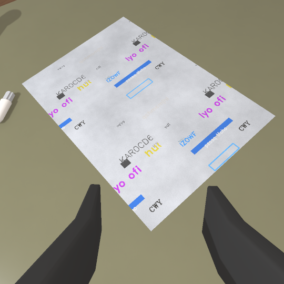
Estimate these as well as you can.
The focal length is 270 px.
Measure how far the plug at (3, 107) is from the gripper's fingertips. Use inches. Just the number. 13.2
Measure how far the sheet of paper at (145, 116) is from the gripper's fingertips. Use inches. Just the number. 9.9
